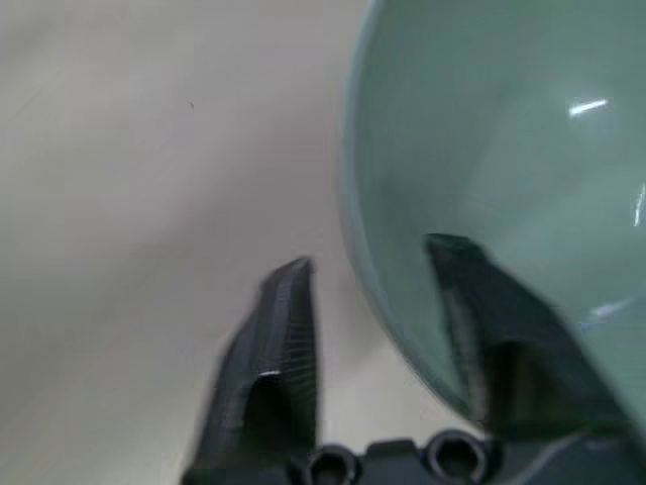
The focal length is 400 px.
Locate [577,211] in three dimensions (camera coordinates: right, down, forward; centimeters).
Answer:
(8.4, -1.0, 12.7)

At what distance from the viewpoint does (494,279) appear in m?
0.08

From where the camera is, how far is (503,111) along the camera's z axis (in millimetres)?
118

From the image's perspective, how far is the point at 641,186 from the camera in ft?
0.40

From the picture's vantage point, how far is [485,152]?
12.0 centimetres

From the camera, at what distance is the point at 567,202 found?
0.419 feet

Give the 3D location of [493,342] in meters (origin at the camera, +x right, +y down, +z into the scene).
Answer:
(0.029, 0.017, 0.066)

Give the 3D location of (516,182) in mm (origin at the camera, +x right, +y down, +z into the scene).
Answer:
(63, -19, 126)

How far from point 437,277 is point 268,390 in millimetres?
42

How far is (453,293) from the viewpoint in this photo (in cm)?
7.8

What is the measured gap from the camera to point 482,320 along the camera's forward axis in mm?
68

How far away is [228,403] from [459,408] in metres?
0.04

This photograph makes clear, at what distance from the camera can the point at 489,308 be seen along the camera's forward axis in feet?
0.23

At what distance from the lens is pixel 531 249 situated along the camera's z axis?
126mm
